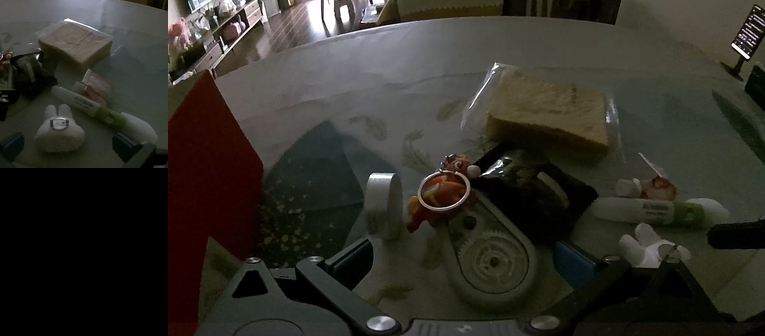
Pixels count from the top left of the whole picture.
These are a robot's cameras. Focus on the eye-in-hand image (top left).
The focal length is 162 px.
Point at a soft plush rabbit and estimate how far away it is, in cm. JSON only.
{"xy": [59, 133], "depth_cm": 15.8}
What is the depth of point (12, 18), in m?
0.369
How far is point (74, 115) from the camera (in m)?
0.198
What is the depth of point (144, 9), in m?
0.370
